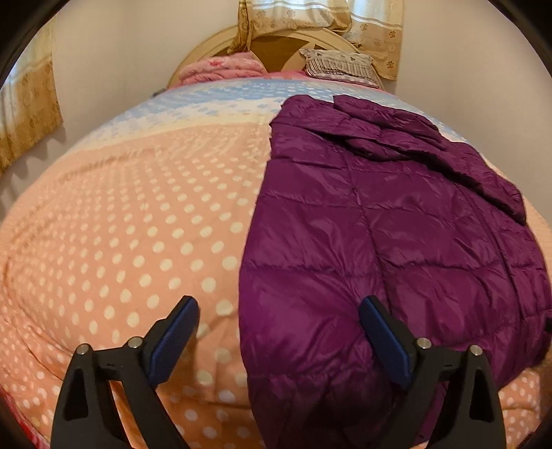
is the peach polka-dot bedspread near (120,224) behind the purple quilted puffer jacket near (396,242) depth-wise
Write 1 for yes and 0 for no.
1
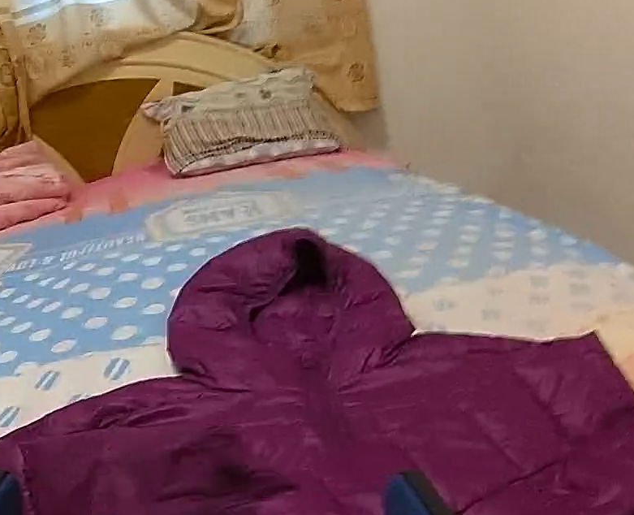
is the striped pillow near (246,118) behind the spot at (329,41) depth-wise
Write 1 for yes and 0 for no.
0
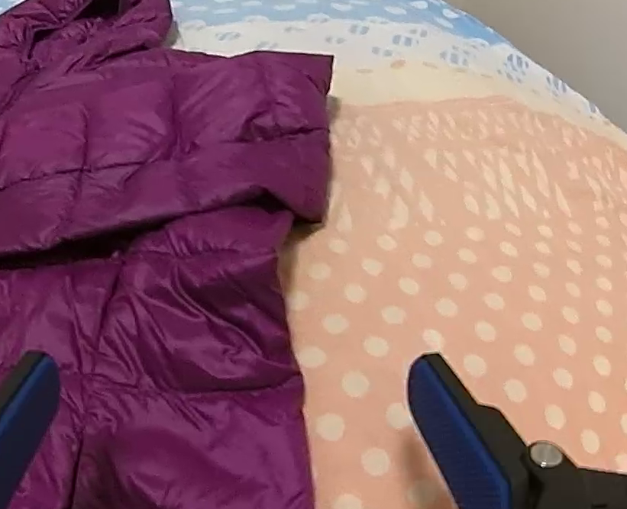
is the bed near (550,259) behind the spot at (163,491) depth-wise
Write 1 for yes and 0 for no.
1
